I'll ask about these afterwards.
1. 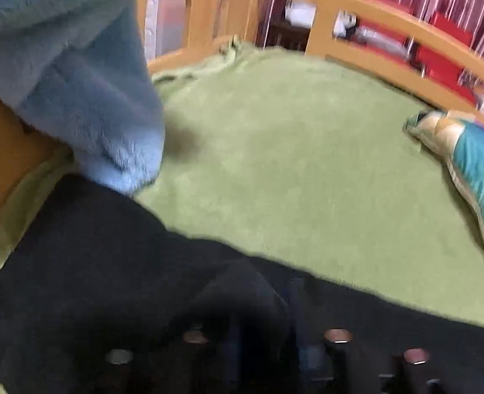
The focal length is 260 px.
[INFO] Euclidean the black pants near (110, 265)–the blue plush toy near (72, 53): 20.8 cm
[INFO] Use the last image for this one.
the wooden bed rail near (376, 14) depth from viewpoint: 49.7 cm
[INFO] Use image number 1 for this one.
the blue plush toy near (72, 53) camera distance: 18.9 cm
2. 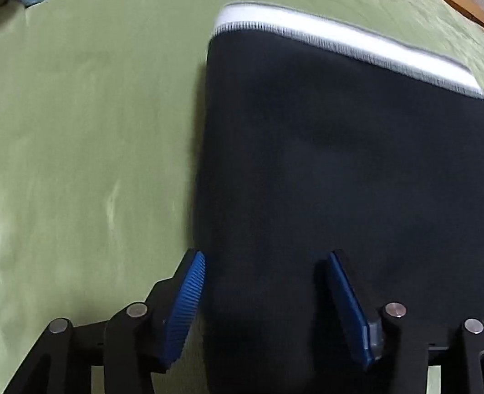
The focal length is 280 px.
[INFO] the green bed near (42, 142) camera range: 18.5 cm
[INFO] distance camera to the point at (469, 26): 73.5 cm
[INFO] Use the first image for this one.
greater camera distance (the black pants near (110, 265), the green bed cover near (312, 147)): The green bed cover
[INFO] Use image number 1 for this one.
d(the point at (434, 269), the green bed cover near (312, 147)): 23.7 cm
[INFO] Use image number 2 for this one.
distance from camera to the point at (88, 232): 16.3 cm
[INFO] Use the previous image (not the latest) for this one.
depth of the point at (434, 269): 23.5 cm
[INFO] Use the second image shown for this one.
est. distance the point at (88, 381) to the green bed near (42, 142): 19.8 cm
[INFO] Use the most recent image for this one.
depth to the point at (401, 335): 6.2 cm
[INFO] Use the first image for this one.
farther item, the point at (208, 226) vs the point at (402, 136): The point at (402, 136)
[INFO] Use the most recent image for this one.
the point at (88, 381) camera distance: 5.9 cm
